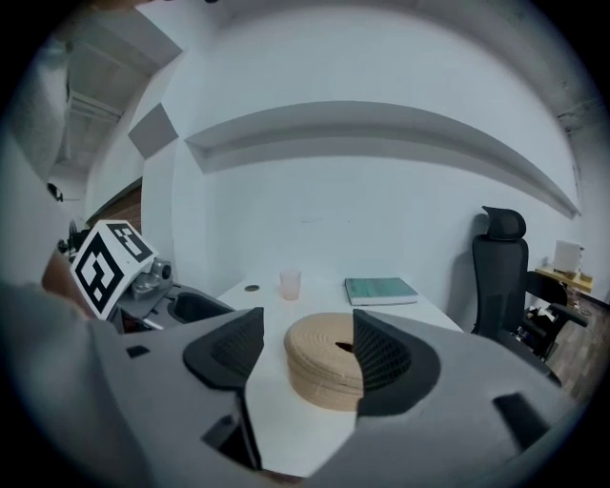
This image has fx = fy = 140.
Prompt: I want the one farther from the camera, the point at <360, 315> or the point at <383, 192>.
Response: point at <383, 192>

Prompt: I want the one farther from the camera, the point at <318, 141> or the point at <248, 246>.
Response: point at <248, 246>

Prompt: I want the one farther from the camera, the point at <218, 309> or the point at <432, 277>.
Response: point at <432, 277>

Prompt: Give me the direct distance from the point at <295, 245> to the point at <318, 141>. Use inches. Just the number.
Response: 19.2

